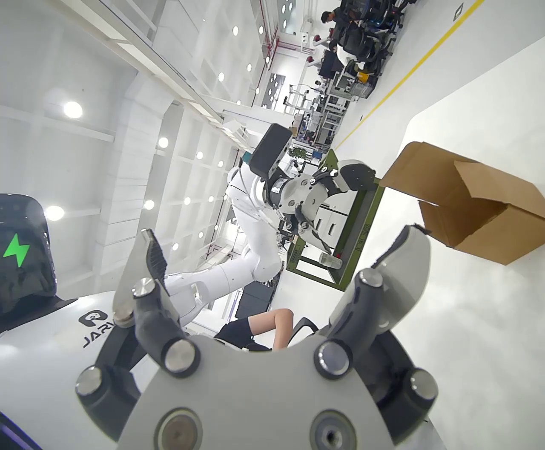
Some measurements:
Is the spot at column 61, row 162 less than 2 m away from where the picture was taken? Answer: no
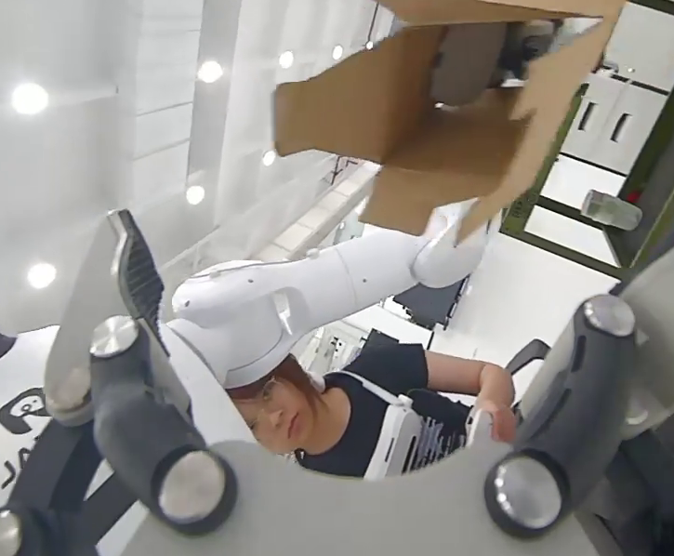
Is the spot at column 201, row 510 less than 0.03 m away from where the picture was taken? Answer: no
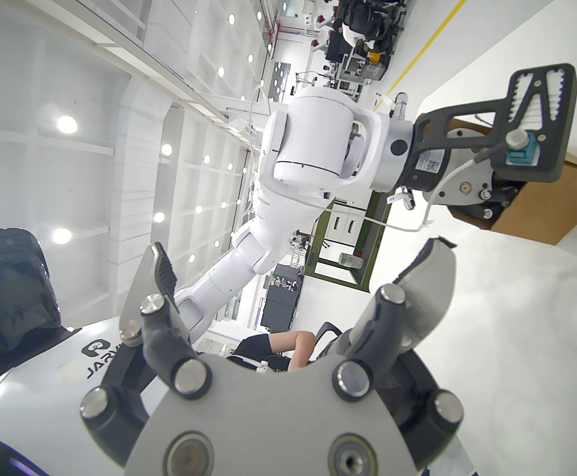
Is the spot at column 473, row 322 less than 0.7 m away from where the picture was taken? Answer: yes
